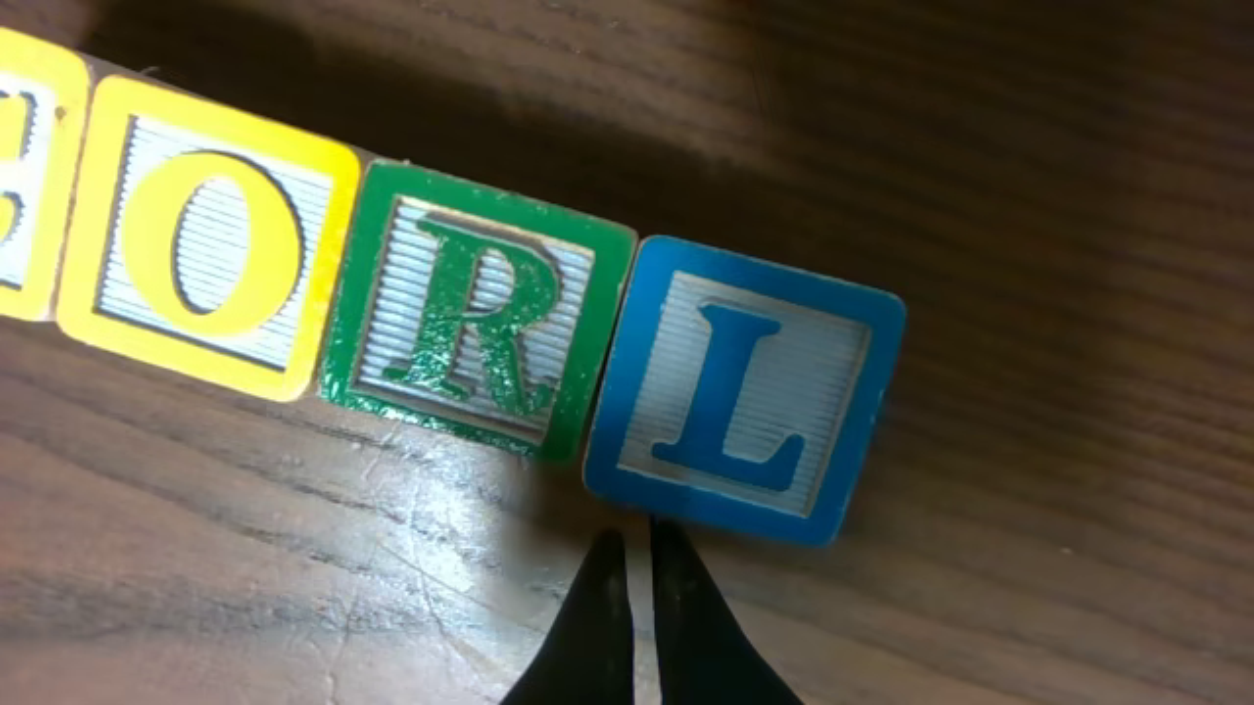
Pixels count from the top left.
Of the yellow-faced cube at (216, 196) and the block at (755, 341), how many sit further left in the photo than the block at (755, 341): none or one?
One

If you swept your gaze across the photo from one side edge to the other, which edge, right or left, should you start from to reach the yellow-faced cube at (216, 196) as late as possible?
Right

